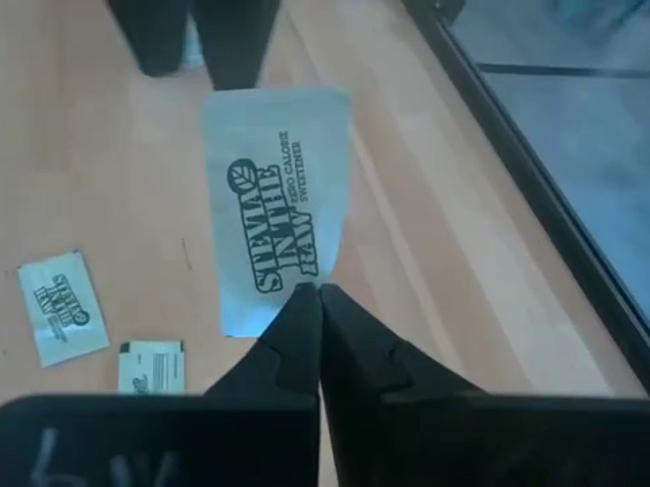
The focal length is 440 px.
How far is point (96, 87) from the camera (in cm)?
33.4
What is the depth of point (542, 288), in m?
0.348
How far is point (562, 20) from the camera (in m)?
2.579
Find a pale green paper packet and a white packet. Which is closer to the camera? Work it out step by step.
Pale green paper packet: at (61, 303), depth ≈ 24.6 cm
White packet: at (275, 129), depth ≈ 10.2 cm
Compare the depths: 10.2 < 24.6
Closer to the camera: white packet
